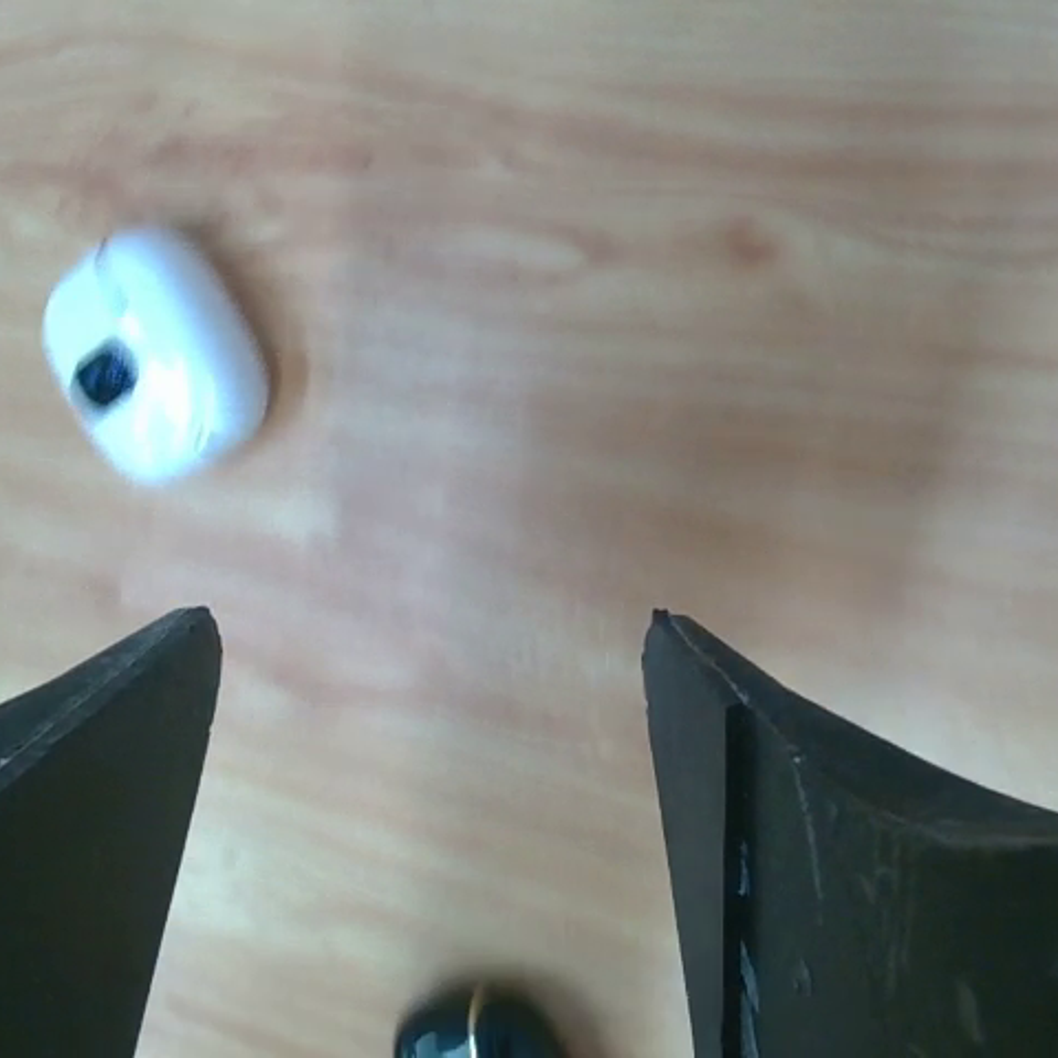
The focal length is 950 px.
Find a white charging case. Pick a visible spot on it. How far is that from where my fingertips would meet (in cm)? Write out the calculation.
Where the fingertips would meet: at (417, 638), depth ≈ 14.9 cm
White charging case: at (153, 362), depth ≈ 20.1 cm
Ahead = object depth - fingertip depth = 20.1 - 14.9 = 5.2 cm
Right of the fingertips ≈ -5.8 cm
Down from the fingertips ≈ -5.2 cm
Straight-line distance = √(ahead² + right² + down²) = √(5.2² + (-5.8)² + (-5.2)²) = 9.4 cm
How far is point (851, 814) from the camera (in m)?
0.068
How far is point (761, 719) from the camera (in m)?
0.095
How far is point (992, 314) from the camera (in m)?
0.167
